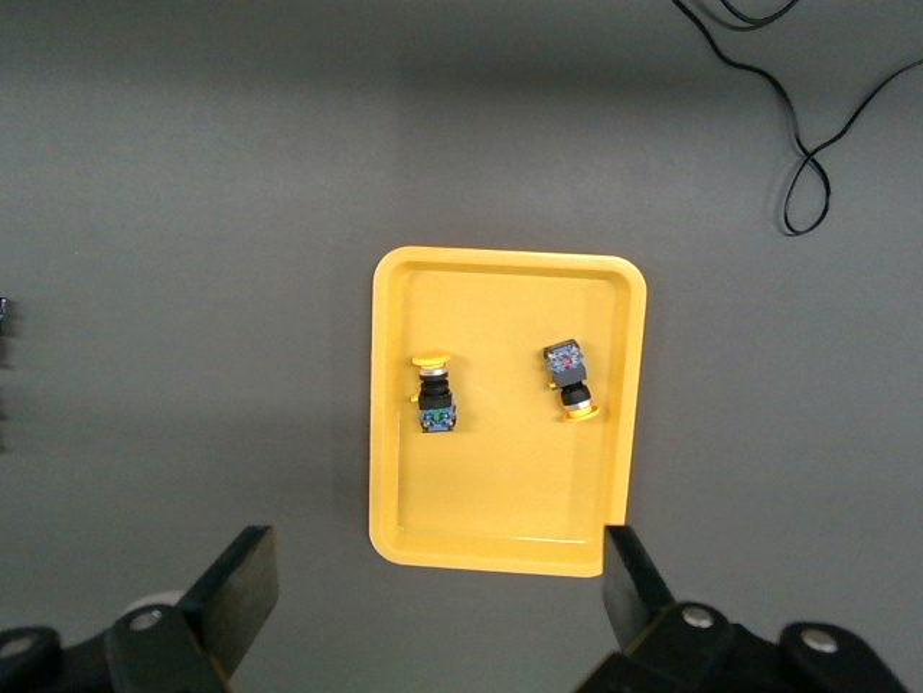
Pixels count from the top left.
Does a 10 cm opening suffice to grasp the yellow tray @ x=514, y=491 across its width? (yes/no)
no
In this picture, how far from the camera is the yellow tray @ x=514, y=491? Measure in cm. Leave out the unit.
59.9
